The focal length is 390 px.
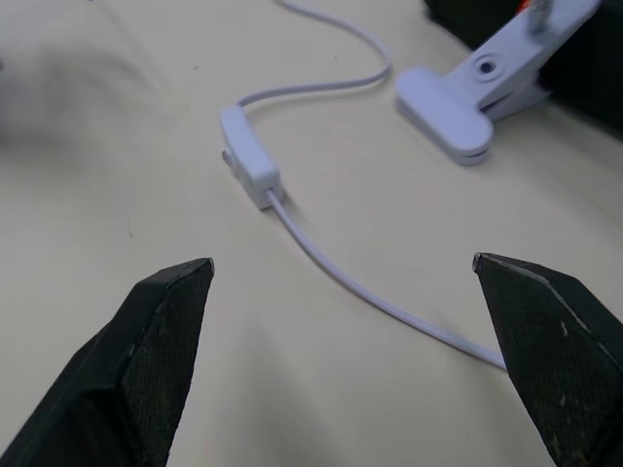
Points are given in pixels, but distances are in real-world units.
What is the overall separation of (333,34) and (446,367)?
0.263m

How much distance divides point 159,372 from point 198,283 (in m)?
0.027

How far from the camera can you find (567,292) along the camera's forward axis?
7.1 centimetres

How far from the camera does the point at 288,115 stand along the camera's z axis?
247mm

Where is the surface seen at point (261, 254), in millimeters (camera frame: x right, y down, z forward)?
(-22, 10, 184)

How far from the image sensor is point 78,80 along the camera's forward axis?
0.867 ft

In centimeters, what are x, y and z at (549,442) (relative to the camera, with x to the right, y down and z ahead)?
(4.6, 3.9, 7.1)

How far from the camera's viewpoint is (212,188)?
0.210 metres

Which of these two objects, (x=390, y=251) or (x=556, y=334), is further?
(x=390, y=251)

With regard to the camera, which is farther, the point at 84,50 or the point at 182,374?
the point at 84,50

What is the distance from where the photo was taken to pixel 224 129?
0.203m

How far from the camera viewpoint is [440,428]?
137 mm

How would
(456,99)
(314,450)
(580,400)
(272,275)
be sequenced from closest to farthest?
(580,400), (314,450), (272,275), (456,99)

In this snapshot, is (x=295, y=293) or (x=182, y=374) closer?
(x=182, y=374)

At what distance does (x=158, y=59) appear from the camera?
0.923 feet

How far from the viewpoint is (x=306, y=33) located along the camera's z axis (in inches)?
11.95

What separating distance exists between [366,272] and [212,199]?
0.090 m

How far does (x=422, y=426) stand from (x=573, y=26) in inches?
8.57

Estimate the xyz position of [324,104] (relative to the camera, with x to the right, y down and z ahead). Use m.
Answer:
(0.012, -0.086, 0.255)

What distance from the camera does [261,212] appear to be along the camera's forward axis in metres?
0.201

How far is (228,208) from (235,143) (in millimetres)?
34

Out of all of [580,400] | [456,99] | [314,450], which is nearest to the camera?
[580,400]

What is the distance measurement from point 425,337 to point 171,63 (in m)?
0.254
